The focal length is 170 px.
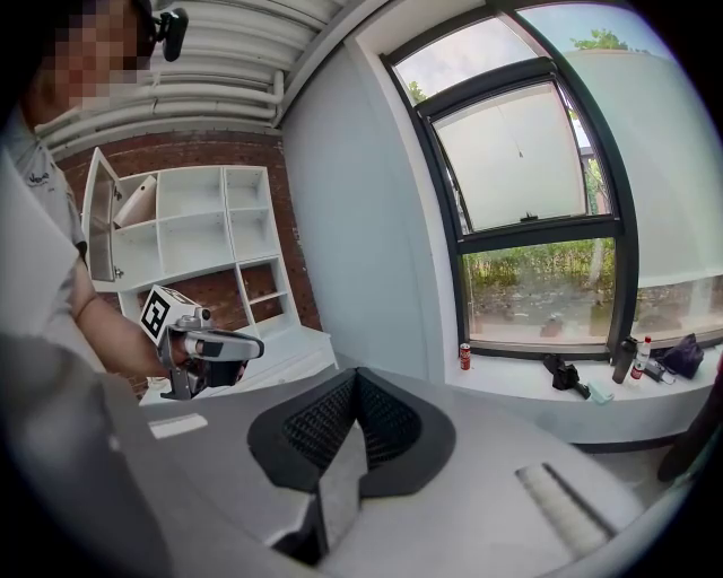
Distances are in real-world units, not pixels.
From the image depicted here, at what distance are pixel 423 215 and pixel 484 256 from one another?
461mm

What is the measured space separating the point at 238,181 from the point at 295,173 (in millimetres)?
491

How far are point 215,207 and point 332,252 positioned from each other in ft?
3.05

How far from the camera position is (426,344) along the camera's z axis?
0.81 metres

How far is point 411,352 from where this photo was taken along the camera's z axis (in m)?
0.90

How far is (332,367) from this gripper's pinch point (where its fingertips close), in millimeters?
918

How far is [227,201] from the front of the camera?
32.30 inches

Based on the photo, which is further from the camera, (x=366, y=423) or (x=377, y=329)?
(x=377, y=329)

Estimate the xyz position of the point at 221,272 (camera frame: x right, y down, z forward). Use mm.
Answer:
(-994, -93, 1028)

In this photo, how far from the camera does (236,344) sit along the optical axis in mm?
195

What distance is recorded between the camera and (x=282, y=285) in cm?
111.1

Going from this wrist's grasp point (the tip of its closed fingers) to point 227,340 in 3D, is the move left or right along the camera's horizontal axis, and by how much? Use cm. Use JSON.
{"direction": "left", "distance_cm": 17.2}

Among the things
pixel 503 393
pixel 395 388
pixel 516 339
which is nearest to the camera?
pixel 395 388

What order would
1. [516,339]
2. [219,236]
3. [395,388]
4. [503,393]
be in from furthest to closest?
[219,236] → [516,339] → [503,393] → [395,388]

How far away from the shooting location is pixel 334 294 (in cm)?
127.1

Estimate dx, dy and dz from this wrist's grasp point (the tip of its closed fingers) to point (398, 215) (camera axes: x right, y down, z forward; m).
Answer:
(0.181, -0.381, 0.643)

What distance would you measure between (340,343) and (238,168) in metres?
1.51

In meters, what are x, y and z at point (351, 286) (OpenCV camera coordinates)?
(-0.057, 0.004, 1.112)

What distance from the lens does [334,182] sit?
975 millimetres

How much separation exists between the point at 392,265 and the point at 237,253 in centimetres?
105.9

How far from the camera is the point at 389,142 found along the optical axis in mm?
660

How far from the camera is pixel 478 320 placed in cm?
91.9

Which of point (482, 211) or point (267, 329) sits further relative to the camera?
point (267, 329)

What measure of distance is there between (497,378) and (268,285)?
5.273 ft

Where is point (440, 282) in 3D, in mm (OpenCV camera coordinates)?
(356, -13, 726)

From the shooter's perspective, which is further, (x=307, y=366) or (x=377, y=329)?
(x=377, y=329)

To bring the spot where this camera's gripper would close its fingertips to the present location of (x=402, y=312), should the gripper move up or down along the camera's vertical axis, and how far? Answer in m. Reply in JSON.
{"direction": "down", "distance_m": 0.086}
